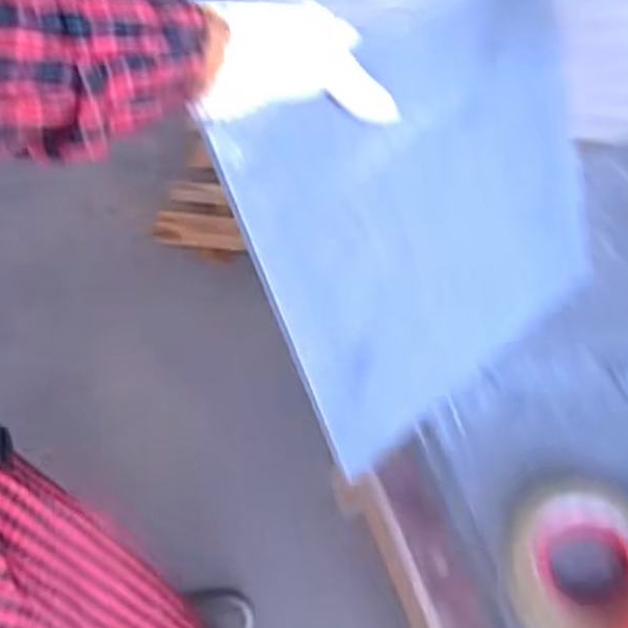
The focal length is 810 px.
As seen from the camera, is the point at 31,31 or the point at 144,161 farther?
the point at 144,161

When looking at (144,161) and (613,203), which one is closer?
(613,203)

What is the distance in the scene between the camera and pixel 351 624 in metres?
1.20

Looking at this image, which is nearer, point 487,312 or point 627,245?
point 487,312

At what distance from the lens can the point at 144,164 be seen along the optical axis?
1.71m

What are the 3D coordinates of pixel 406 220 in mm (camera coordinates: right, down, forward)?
(66, -67, 577)

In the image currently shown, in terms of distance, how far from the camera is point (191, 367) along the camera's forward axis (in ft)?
4.63

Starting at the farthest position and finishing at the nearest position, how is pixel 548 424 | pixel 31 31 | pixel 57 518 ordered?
pixel 548 424
pixel 57 518
pixel 31 31

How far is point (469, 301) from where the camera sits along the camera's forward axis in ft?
2.12

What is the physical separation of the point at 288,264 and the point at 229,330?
90.2 centimetres

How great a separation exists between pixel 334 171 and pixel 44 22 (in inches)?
7.75

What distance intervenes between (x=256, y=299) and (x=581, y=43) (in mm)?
727

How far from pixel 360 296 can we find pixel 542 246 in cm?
18.5

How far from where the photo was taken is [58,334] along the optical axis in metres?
1.44

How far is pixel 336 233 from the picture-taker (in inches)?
21.46

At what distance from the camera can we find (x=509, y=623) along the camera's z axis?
584 mm

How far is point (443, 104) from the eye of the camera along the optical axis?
55.1cm

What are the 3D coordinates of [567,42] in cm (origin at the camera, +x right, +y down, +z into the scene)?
(44.2, -47.6, 136.9)

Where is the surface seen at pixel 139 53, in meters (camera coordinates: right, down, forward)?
(-0.084, -0.126, 0.396)

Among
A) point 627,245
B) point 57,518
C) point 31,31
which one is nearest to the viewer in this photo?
point 31,31

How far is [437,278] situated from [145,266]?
0.98m

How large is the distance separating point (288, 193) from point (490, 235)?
19.9cm

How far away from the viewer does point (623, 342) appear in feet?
2.26
